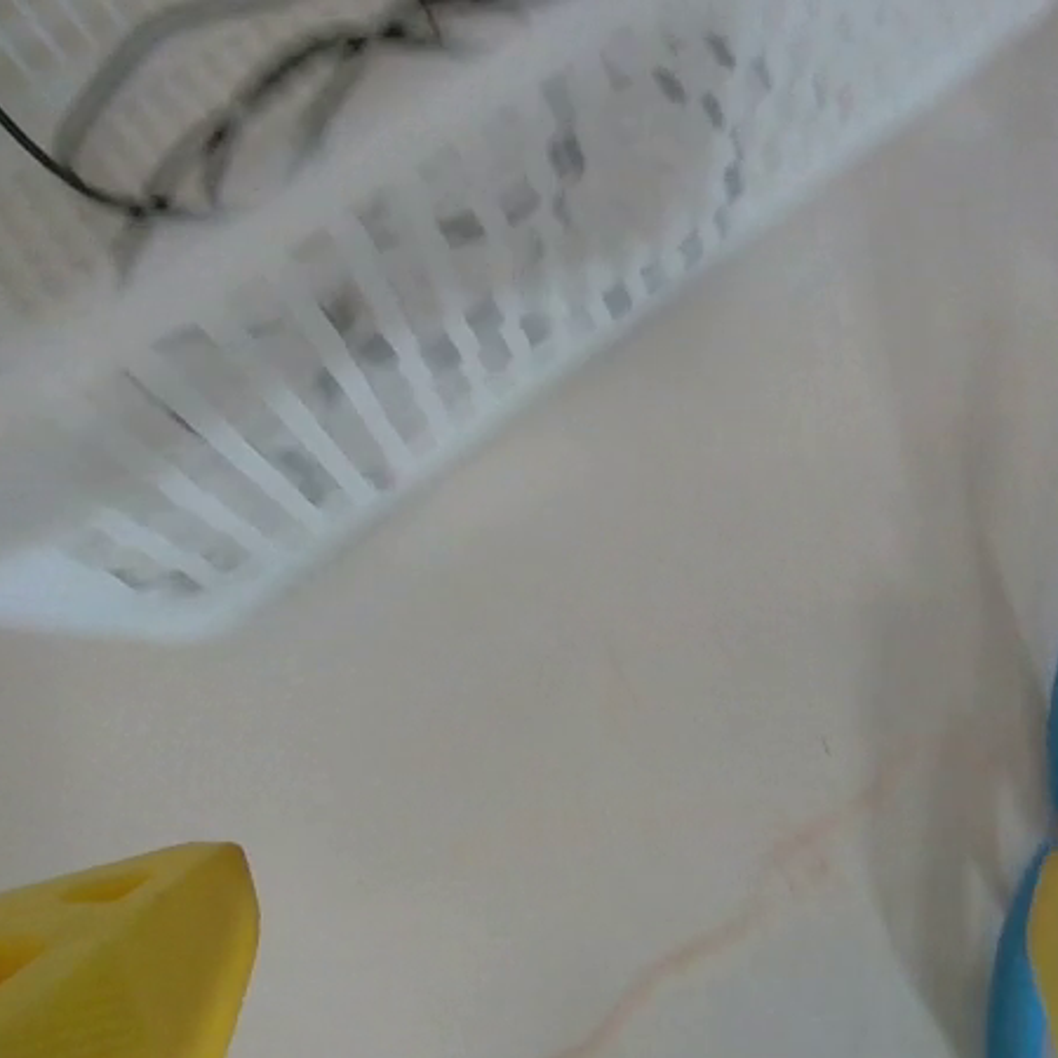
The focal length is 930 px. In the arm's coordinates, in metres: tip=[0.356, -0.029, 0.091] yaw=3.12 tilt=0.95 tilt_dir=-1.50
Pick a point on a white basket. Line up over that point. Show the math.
White basket: at (426, 330)
Going straight down, the gripper lands at: (701, 953)
Offset right in the image ≈ -0.037 m
Offset up in the image ≈ 0.089 m
Image right, in the arm's axes = (cos(yaw), sin(yaw)) = (cos(3.12), sin(3.12)) = (-1.000, 0.022)
Image up, in the arm's axes = (-sin(yaw), cos(yaw)) = (-0.022, -1.000)
Move = offset right × image right + offset up × image up = -0.037 × (-1.000, 0.022) + 0.089 × (-0.022, -1.000) = (0.035, -0.090) m
Target = tip + move = (0.356, -0.029) + (0.035, -0.090) = (0.391, -0.119) m
Distance to move = √(0.035² + (-0.090)²) = 0.097 m
Lined up before the move (within 0.02 m)? 0.097 ≥ 0.02, so no
